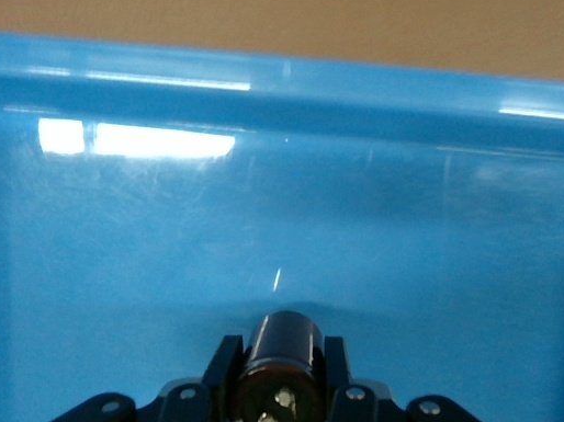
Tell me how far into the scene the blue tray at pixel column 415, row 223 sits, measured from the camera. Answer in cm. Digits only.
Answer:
17.7
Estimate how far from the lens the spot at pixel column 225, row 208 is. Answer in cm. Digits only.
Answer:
18.0
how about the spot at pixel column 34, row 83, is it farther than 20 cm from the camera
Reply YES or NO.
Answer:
NO
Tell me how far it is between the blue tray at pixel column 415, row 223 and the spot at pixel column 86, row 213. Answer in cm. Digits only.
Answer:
13.9
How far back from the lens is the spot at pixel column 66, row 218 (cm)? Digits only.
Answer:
18.5
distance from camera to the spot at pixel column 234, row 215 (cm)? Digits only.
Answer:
18.1
